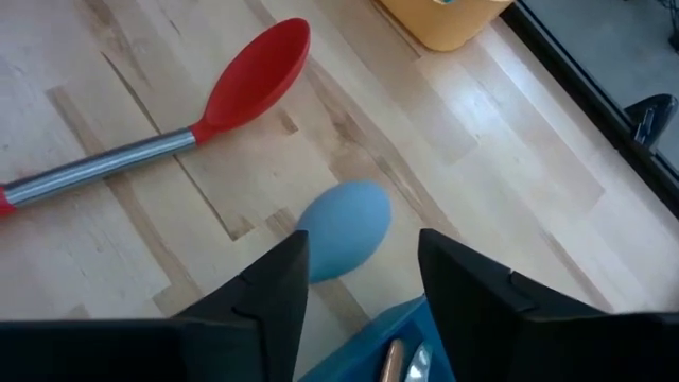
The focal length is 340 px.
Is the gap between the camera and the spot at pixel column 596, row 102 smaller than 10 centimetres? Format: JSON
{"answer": false}
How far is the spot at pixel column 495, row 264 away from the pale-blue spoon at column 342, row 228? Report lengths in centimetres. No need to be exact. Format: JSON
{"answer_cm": 17}
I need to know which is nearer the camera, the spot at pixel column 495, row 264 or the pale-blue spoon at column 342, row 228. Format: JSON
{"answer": "spot at pixel column 495, row 264"}
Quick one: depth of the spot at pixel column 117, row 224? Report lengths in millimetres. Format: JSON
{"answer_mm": 215}
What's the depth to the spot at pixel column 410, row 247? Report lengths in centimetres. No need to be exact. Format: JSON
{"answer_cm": 26}
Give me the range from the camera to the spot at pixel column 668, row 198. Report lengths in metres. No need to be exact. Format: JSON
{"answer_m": 0.34}
